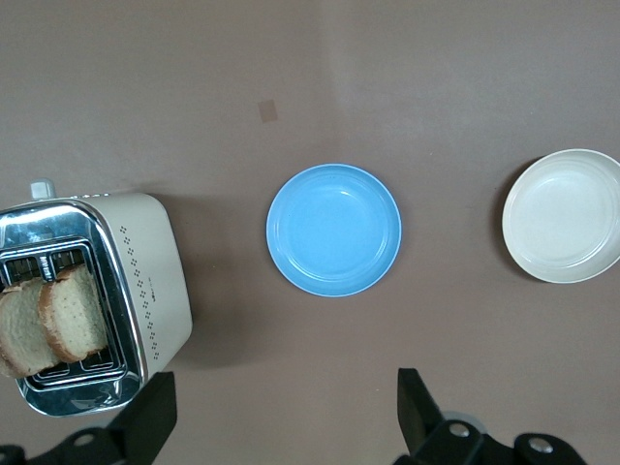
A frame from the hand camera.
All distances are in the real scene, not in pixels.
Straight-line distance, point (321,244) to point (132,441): 0.46 meters.
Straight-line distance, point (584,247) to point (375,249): 0.31 meters.
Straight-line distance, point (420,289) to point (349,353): 0.15 meters.
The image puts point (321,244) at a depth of 0.57 meters.
